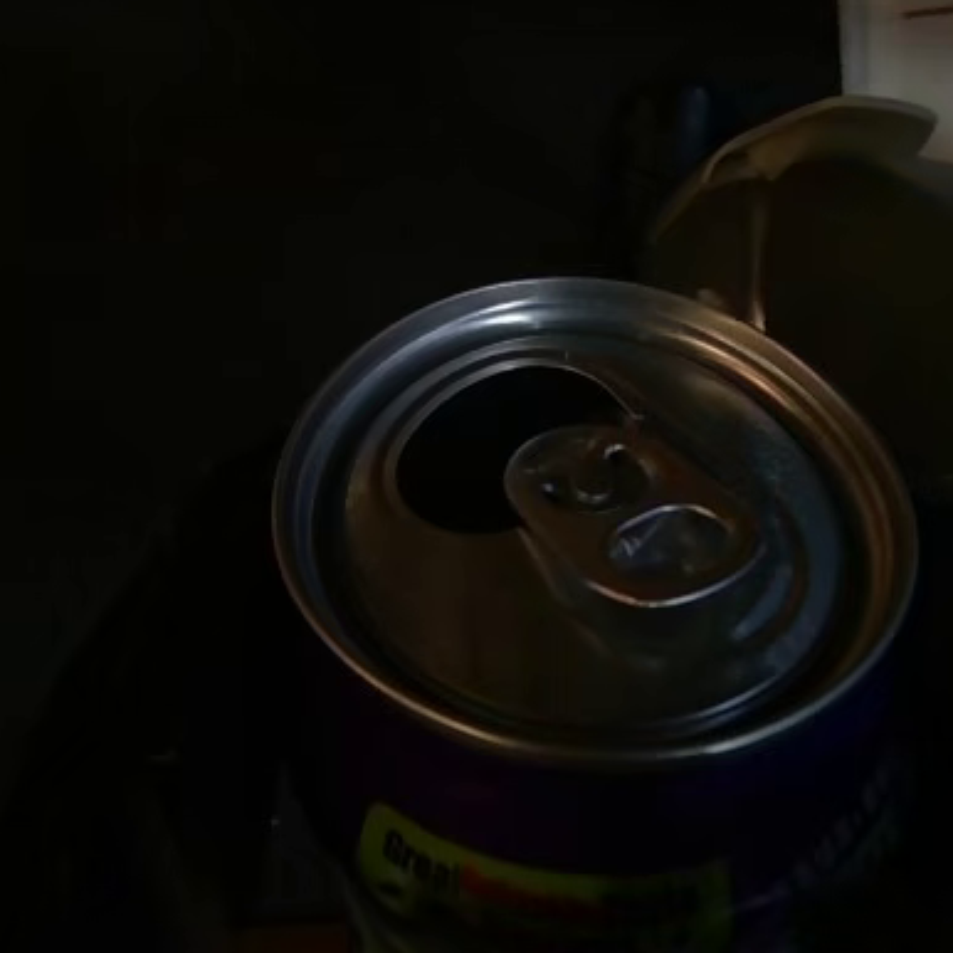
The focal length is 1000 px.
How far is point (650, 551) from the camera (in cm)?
7.7
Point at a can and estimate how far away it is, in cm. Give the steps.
Pixel: (593, 544)
Edge pixels: (304, 615), (904, 615)
Size in the image = 904 - 304 = 600 px
Physical size ~ 4.4 cm
Distance from the camera = focal length * physical size / size in the image = 1000 * 4.4 / 600 = 7.3 cm
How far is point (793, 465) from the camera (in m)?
0.085
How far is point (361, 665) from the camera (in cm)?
7.0
